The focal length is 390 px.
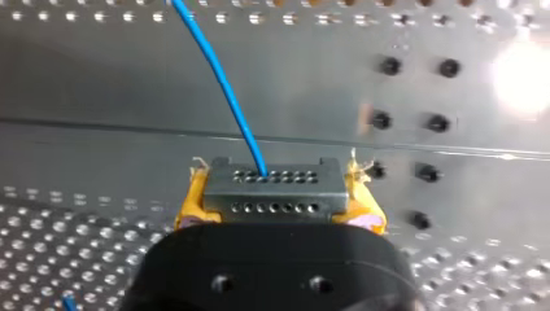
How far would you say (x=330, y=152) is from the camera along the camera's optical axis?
0.784ft

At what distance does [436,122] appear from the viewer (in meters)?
0.22

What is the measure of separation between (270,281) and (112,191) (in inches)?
9.31

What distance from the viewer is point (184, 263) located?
0.08m

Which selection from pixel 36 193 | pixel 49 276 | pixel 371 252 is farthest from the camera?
pixel 49 276

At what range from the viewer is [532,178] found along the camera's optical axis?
0.22m

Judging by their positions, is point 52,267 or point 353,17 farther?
point 52,267

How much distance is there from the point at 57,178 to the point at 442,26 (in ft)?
0.89

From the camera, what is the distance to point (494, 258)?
238 mm

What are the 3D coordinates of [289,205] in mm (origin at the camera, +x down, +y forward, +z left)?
(14, 117, -5)

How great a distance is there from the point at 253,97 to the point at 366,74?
0.07m

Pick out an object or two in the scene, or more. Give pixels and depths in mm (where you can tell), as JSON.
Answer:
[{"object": "dark grey connector", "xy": [273, 185], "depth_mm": 118}, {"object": "blue cable", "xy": [217, 71]}]

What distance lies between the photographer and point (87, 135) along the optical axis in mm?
269

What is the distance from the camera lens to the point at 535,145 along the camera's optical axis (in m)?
0.21

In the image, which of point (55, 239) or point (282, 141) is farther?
point (55, 239)

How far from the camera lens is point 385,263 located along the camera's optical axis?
0.255ft

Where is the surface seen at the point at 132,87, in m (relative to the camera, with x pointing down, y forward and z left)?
(-0.047, 0.252, 0.091)
